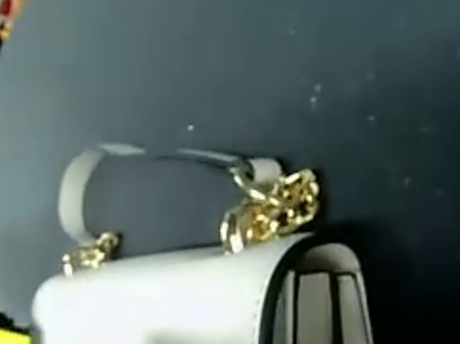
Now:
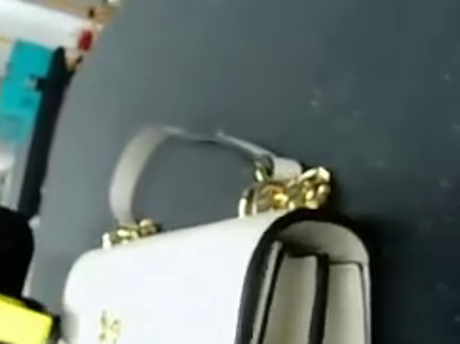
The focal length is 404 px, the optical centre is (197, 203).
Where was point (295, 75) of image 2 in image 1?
[279, 60]
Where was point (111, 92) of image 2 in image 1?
[44, 69]
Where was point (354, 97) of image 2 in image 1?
[362, 96]
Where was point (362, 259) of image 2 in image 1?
moved
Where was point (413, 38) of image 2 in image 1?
[433, 29]
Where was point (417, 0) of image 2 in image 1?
out of view
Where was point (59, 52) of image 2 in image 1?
out of view
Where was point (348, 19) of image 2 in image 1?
out of view
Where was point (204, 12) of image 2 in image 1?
out of view
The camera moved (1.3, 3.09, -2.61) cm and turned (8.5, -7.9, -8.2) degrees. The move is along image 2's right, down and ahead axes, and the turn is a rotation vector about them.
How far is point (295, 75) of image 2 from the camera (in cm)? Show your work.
Match in image 1: (279, 60)
Lens distortion: too large to triangulate
Estimated depth ≈ 16.9 cm
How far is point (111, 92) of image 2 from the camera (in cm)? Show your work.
Match in image 1: (44, 69)
Lens distortion: too large to triangulate
Estimated depth ≈ 45.1 cm
